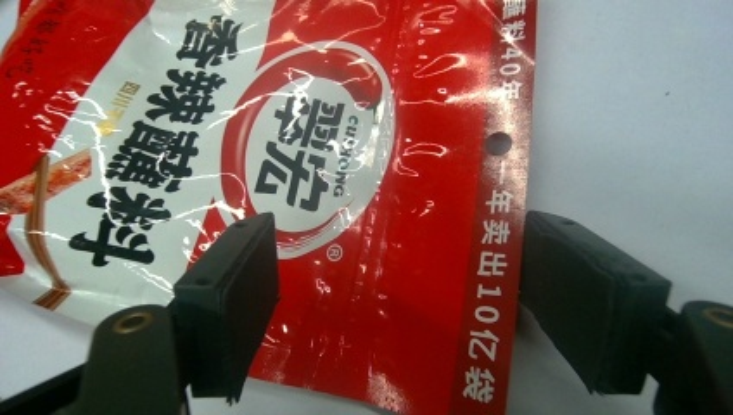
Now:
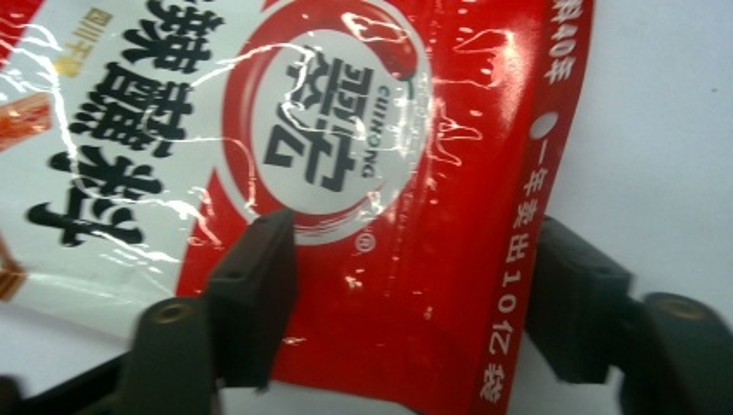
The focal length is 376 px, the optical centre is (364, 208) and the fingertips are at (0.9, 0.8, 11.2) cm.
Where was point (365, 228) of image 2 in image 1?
[334, 240]
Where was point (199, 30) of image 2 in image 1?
[206, 89]
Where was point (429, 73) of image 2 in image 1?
[392, 99]
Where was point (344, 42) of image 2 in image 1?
[322, 85]
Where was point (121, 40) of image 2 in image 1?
[146, 103]
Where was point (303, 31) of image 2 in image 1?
[289, 81]
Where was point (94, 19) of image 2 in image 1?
[126, 90]
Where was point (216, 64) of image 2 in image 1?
[219, 115]
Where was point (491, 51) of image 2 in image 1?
[446, 72]
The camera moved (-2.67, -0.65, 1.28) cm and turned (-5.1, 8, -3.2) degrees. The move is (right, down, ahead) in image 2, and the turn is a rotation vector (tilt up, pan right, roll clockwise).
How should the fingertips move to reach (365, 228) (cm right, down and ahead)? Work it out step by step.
Match in image 1: (334, 240)
Lens distortion: small
Corrected for the turn = (334, 240) rotated by (5.1, -8, 3.2) degrees = (280, 204)
Shift in x = 280 - 365 = -85 px
Pixels from centre = 280 - 364 = -84 px
Depth = (focal length * move right - pixels from centre * move ahead) / shift = (376 * (-2.67) - (-84) * 1.28) / (-85) = (-1003.92 - (-107.52)) / (-85) = -896.4 / (-85) = 10.5 cm
Right of the camera = (x - centre x) * depth / focal length = (365 - 364) * 10.5 / 376 = 0.0 cm
Down from the camera = (y - centre y) * depth / focal length = (228 - 208) * 10.5 / 376 = 0.6 cm
From the fingertips = (right, down, depth) - fingertips = (0.0, 0.6, 10.5) - (0.9, 0.8, 11.2) = (-0.9, -0.2, -0.7) cm
If I closed now, would that point be between the fingertips? yes
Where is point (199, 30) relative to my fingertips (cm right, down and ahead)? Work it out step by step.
Match in image 1: (206, 89)
Lens distortion: small
Corrected for the turn = (206, 89) rotated by (5.1, -8, 3.2) degrees = (142, 29)
Shift in x = 142 - 199 = -57 px
Pixels from centre = 142 - 364 = -222 px
Depth = (focal length * move right - pixels from centre * move ahead) / shift = (376 * (-2.67) - (-222) * 1.28) / (-57) = (-1003.92 - (-284.16)) / (-57) = -719.76 / (-57) = 12.6 cm
Right of the camera = (x - centre x) * depth / focal length = (199 - 364) * 12.6 / 376 = -5.5 cm
Down from the camera = (y - centre y) * depth / focal length = (30 - 208) * 12.6 / 376 = -6.0 cm
From the fingertips = (right, down, depth) - fingertips = (-5.5, -6.0, 12.6) - (0.9, 0.8, 11.2) = (-6.4, -6.8, 1.4) cm
If I closed now, would that point be between the fingertips? no
